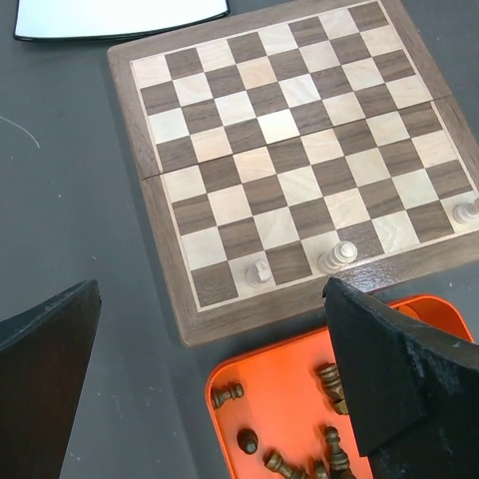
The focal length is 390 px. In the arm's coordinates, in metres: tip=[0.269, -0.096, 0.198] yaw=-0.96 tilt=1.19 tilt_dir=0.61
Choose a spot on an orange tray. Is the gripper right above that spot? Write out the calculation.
Orange tray: pixel (285, 406)
Spot straight below the gripper: (216, 330)
Gap right in the image ~ 0.054 m
Gap up in the image ~ -0.056 m
Image right, in the arm's axes = (cos(yaw), sin(yaw)) = (cos(-0.96), sin(-0.96)) = (0.574, -0.819)
Image up, in the arm's axes = (-sin(yaw), cos(yaw)) = (0.819, 0.574)
Move = gap right * image right + gap up * image up = 0.054 * (0.574, -0.819) + (-0.056) * (0.819, 0.574) = (-0.015, -0.076) m
Target = tip + move = (0.269, -0.096) + (-0.015, -0.076) = (0.254, -0.172) m
Length of the move = sqrt((-0.015)**2 + (-0.076)**2) = 0.077 m
Lined up (within 0.02 m)? 0.077 >= 0.02, so no
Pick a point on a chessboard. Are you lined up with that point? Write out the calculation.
Chessboard: pixel (296, 129)
Spot straight below the gripper: (216, 330)
Gap right in the image ~ 0.072 m
Gap up in the image ~ 0.171 m
Image right, in the arm's axes = (cos(yaw), sin(yaw)) = (cos(-0.96), sin(-0.96)) = (0.574, -0.819)
Image up, in the arm's axes = (-sin(yaw), cos(yaw)) = (0.819, 0.574)
Move = gap right * image right + gap up * image up = 0.072 * (0.574, -0.819) + 0.171 * (0.819, 0.574) = (0.181, 0.039) m
Target = tip + move = (0.269, -0.096) + (0.181, 0.039) = (0.450, -0.057) m
Length of the move = sqrt(0.181**2 + 0.039**2) = 0.185 m
Lined up (within 0.02 m)? 0.185 >= 0.02, so no
